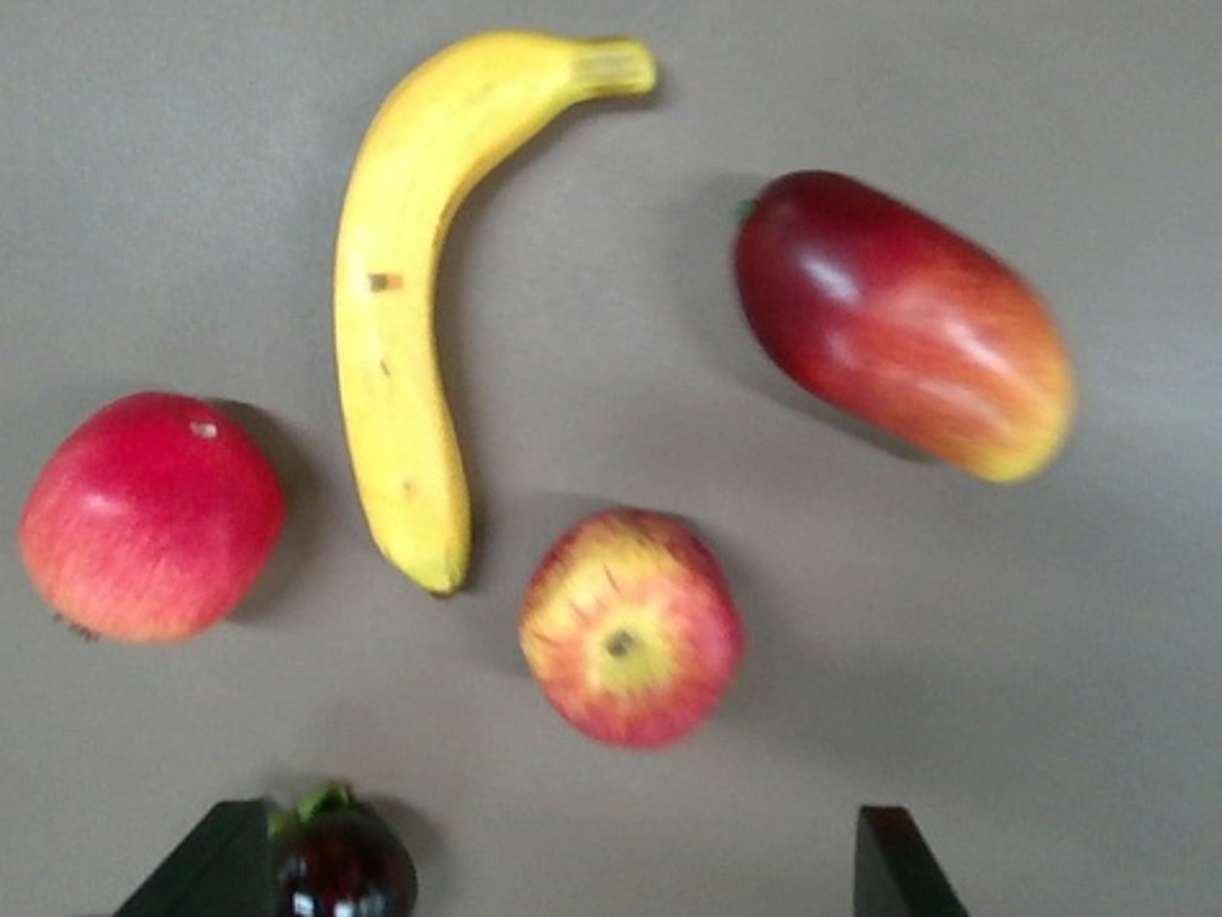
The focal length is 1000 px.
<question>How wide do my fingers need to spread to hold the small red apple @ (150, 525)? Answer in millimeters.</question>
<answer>76 millimeters</answer>
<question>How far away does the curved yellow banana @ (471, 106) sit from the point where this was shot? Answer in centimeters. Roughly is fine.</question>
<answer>30 centimeters</answer>
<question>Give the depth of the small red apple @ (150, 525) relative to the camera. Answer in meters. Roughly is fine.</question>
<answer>0.29 meters</answer>
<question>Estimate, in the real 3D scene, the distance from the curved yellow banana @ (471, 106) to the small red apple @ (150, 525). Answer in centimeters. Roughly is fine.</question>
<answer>16 centimeters</answer>
